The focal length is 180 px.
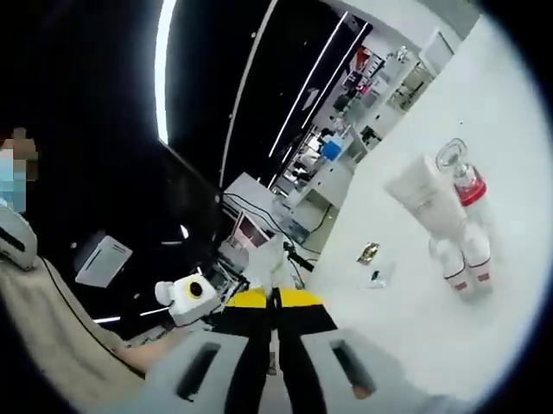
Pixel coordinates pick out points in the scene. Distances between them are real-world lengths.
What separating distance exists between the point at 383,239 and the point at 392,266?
11.2 centimetres

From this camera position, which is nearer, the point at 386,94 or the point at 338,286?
the point at 338,286

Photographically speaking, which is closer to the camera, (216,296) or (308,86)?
(216,296)

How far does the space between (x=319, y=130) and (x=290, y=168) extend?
1491 mm

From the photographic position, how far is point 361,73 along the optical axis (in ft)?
10.790

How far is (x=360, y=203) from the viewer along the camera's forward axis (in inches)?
27.92

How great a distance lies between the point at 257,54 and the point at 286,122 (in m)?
2.629

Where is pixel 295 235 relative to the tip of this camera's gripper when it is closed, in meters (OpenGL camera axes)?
(0.443, -0.557, -3.813)

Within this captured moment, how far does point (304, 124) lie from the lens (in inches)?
212.12

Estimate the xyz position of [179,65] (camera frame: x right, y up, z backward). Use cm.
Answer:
(-108.7, 162.9, -138.9)

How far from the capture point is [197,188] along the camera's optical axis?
61.8 centimetres

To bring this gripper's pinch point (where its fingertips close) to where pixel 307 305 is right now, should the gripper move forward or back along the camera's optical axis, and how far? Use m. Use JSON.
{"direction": "back", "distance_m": 0.044}

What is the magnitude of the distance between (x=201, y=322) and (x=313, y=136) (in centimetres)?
567.1

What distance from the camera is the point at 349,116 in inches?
151.35

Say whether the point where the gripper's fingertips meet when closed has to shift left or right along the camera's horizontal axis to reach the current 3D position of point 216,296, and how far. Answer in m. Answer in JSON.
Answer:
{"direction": "left", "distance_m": 0.101}

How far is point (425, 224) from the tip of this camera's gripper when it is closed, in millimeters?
163

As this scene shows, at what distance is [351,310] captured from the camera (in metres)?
0.332

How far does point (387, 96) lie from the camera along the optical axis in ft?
5.563

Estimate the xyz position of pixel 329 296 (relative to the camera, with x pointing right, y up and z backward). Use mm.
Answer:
(157, -255, -458)

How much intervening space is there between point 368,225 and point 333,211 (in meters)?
3.070

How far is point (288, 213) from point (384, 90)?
3156 mm

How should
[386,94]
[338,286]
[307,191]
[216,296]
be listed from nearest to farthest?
[216,296] → [338,286] → [386,94] → [307,191]

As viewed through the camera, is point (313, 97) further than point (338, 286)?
Yes

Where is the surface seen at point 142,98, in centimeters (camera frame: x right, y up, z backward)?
(-140.3, 115.3, -128.9)

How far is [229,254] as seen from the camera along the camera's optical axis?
17.070 feet

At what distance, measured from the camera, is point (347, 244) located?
1.919ft

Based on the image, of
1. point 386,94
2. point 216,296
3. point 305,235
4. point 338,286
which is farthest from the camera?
point 305,235
